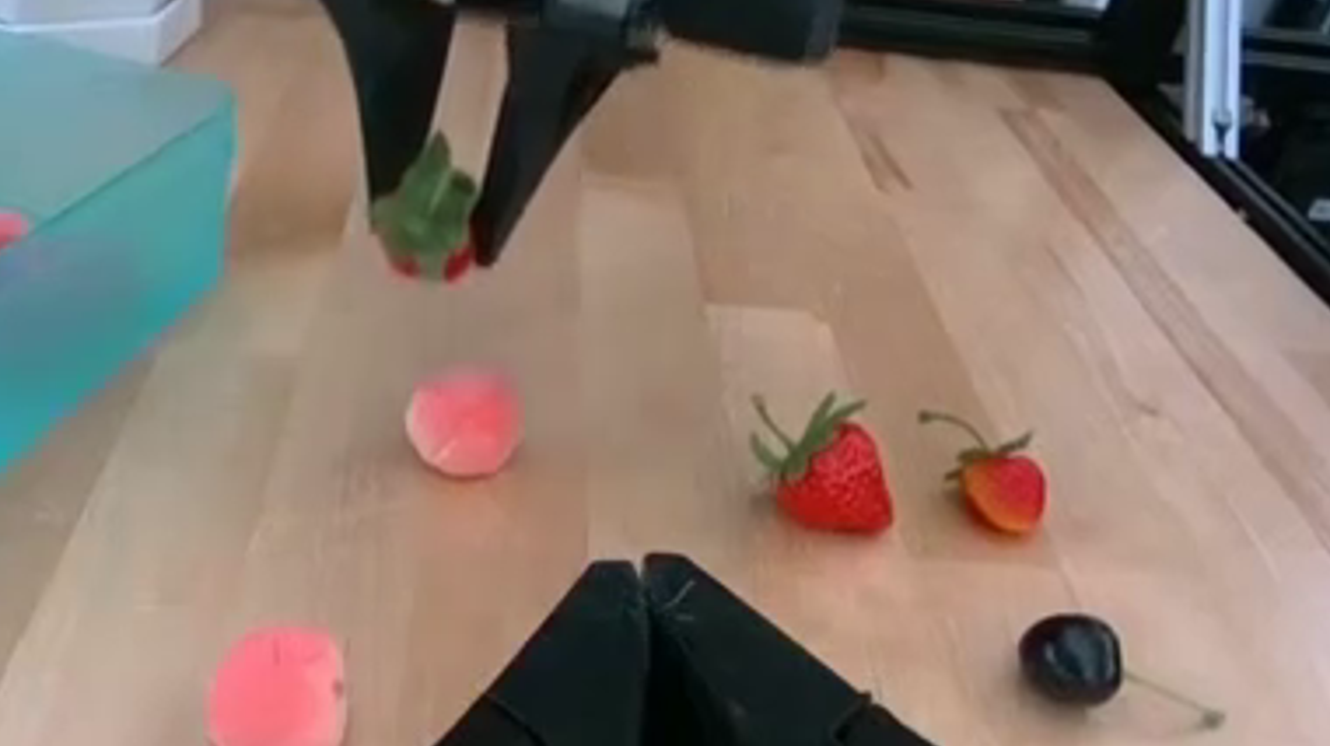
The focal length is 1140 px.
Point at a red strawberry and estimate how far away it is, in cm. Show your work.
Position in the image: (831, 495)
Edges: (822, 404), (822, 527)
Apparent size = 527 - 404 = 123 px
Physical size ≈ 3.6 cm
Depth = focal length · physical size / apparent size = 1140 · 3.6 / 123 = 33.4 cm
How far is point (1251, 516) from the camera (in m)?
0.369
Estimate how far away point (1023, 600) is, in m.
0.326
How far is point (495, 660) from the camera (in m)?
0.289
